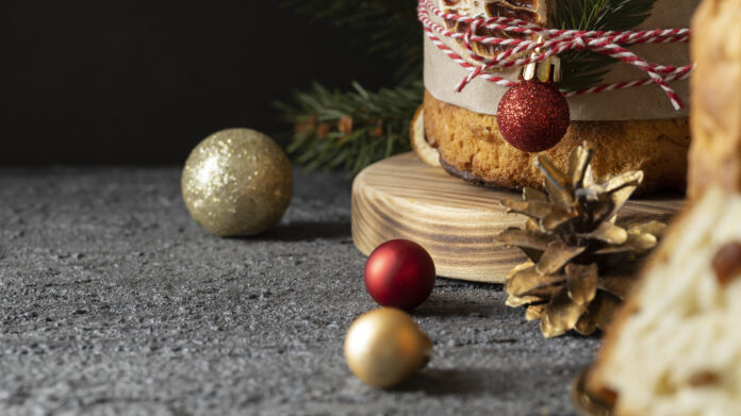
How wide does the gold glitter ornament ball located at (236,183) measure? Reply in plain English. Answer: The gold glitter ornament ball located at (236,183) is roughly 51 millimeters across.
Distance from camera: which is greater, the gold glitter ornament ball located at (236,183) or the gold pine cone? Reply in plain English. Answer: Of the gold glitter ornament ball located at (236,183) and the gold pine cone, the one farther from the camera is the gold glitter ornament ball.
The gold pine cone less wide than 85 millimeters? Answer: yes
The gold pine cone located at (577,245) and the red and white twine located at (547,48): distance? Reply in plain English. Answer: The gold pine cone located at (577,245) and the red and white twine located at (547,48) sit about 83 millimeters from each other.
